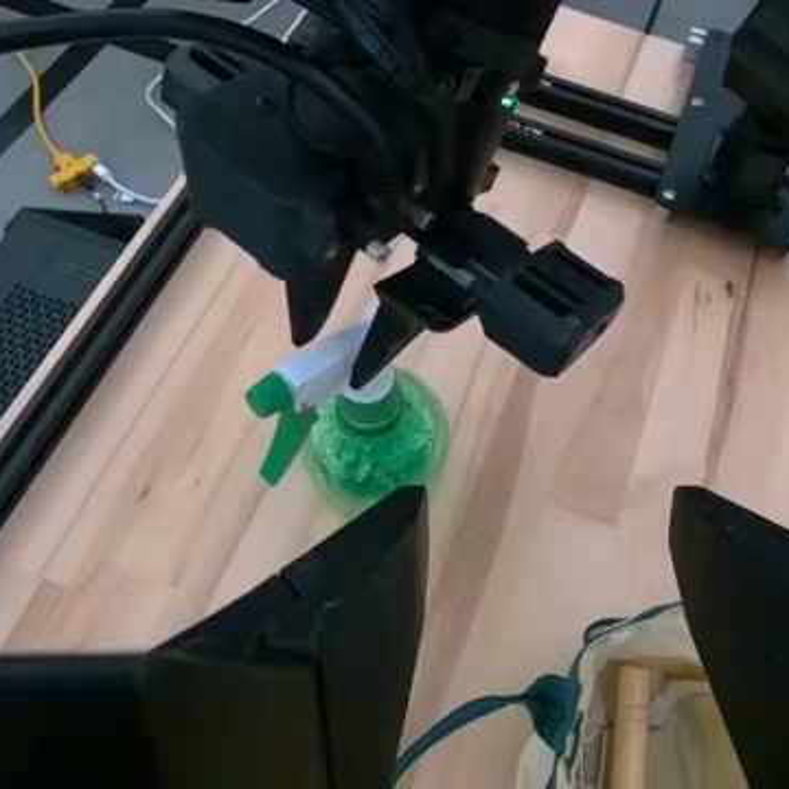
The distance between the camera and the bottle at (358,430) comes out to three hundred sixty-four millimetres.
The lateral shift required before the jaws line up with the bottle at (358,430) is seventy-nine millimetres left.
